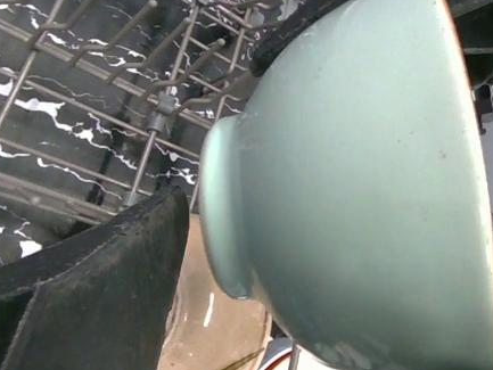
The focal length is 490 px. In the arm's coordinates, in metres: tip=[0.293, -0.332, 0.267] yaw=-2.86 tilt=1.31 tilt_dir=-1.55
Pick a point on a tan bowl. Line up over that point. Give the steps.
Tan bowl: pixel (218, 333)
Where the gripper would land: (48, 250)
Offset right in the image: about 0.039 m
Offset up in the image: about -0.045 m
Image right, in the arm's axes = (cos(yaw), sin(yaw)) = (cos(-2.86), sin(-2.86)) = (-0.961, -0.278)
Image up, in the arm's axes = (-sin(yaw), cos(yaw)) = (0.278, -0.961)
Move = offset right * image right + offset up * image up = 0.039 * (-0.961, -0.278) + (-0.045) * (0.278, -0.961) = (-0.050, 0.032) m
New position = tip + move = (0.293, -0.332) + (-0.050, 0.032) = (0.243, -0.300) m
Distance to move = sqrt((-0.050)^2 + 0.032^2) = 0.059 m
Lined up already (within 0.02 m)? 0.059 >= 0.02, so no
